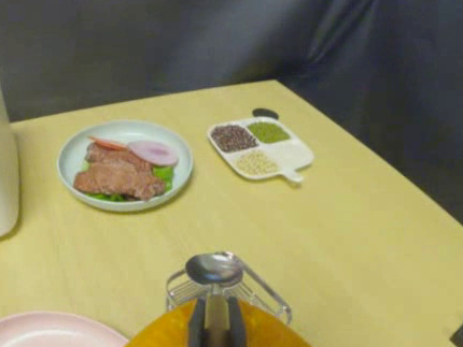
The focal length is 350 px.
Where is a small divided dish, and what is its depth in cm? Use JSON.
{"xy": [269, 159], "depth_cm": 56.6}
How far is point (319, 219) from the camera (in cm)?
49.0
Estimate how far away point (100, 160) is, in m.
0.481
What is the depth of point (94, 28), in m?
0.631
